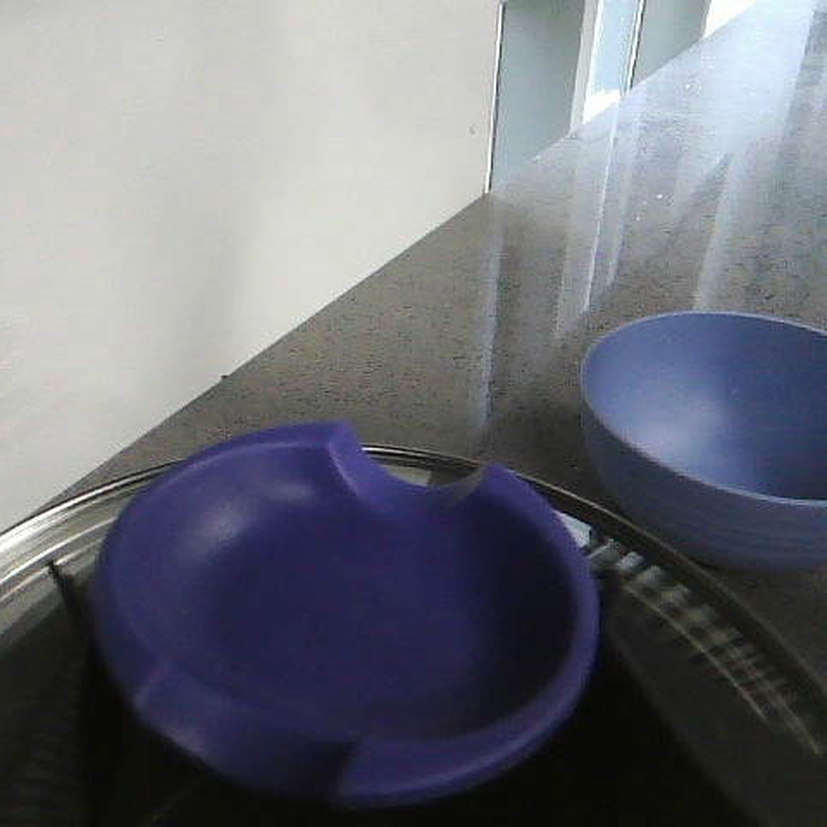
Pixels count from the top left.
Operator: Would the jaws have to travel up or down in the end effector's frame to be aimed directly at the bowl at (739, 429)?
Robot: down
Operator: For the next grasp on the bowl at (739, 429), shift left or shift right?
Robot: right
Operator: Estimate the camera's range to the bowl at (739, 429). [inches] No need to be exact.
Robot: 18 in
